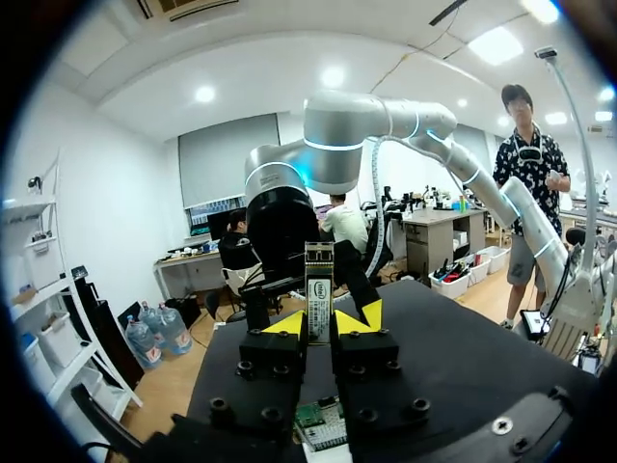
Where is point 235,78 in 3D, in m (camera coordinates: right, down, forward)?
(-0.875, -1.666, 1.536)

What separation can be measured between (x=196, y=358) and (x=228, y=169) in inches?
102.25

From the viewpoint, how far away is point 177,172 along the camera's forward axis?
269.6cm

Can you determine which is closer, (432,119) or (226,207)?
(432,119)

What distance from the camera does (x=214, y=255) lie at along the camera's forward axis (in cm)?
214.5

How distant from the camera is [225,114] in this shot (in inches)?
90.68

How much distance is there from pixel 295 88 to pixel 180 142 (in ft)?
7.045

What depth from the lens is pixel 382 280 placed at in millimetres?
2332

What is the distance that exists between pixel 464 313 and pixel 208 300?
1.361 m

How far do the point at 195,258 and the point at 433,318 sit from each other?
2.406 m

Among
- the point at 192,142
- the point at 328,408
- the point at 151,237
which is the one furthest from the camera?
the point at 192,142

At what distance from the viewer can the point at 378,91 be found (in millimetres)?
2229

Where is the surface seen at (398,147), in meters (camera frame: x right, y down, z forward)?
(1.361, -1.504, 3.016)

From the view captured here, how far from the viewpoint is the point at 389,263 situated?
9.061 ft

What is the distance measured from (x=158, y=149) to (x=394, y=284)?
3.468 metres

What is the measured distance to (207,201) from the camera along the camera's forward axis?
9.351ft

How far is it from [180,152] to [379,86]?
324.6 centimetres

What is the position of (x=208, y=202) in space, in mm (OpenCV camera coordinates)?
(-1734, -535, 2853)

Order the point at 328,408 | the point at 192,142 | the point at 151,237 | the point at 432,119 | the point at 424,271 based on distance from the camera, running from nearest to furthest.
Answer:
1. the point at 328,408
2. the point at 432,119
3. the point at 424,271
4. the point at 151,237
5. the point at 192,142

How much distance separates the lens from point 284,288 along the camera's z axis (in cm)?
21.1

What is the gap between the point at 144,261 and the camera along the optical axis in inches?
70.78

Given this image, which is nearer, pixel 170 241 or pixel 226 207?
pixel 170 241

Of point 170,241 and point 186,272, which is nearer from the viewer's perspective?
point 170,241
